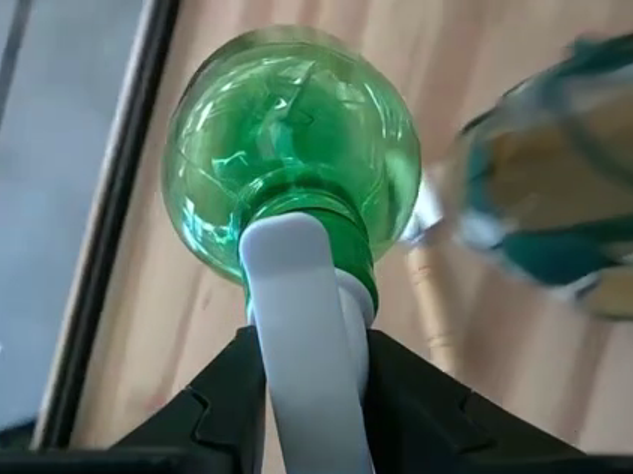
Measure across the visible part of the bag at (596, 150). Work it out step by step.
Actual span ~ 12.4 cm
Edges: (596, 42), (596, 312)
Apparent span = 312 - 42 = 270 px
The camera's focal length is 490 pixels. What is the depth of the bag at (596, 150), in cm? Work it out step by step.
Distance = focal length * actual span / apparent span = 490 * 12.4 / 270 = 22.5 cm
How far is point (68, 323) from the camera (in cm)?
47.5
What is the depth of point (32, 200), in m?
1.848
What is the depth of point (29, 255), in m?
1.835
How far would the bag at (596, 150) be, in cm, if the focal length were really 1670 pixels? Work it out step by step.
Distance = focal length * actual span / apparent span = 1670 * 12.4 / 270 = 76.7 cm
